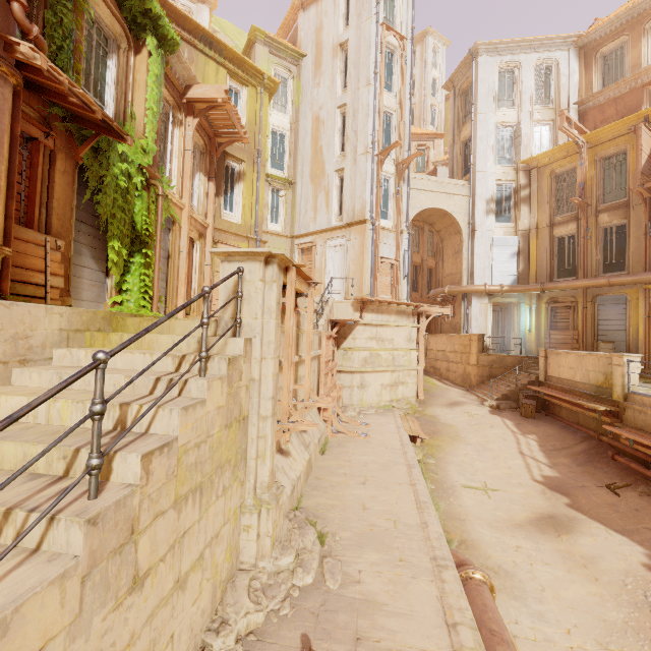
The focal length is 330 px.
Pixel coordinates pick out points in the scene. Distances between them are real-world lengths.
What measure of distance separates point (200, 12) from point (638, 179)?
2946cm

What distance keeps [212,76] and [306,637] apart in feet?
63.6

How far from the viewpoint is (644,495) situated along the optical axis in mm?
8438

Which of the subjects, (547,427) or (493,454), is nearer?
(493,454)

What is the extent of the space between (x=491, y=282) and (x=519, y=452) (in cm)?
1254

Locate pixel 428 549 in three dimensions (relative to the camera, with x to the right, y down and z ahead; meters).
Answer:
(1.66, 3.61, 5.24)

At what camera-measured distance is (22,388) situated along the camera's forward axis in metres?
3.58

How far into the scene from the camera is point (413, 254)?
102ft

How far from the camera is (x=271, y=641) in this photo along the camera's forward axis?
3.60 metres

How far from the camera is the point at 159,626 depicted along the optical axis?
2.75 m

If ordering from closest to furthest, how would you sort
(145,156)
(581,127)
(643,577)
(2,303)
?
1. (2,303)
2. (643,577)
3. (145,156)
4. (581,127)

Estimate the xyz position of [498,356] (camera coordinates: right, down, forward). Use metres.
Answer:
(9.92, 1.78, 18.62)

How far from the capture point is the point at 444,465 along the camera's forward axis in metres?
10.7

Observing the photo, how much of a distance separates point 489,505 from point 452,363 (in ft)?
43.8

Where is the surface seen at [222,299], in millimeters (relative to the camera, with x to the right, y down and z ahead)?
(-1508, -379, 4754)

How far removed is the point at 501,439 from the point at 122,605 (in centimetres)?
1304

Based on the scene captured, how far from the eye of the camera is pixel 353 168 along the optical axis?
61.3 feet

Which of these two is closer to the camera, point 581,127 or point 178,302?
point 178,302

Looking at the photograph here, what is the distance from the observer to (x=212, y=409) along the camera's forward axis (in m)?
3.54

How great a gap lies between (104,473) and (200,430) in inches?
36.6

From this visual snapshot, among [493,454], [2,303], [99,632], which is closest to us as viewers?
[99,632]

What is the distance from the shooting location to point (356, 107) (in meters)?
18.8

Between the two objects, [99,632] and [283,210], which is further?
[283,210]
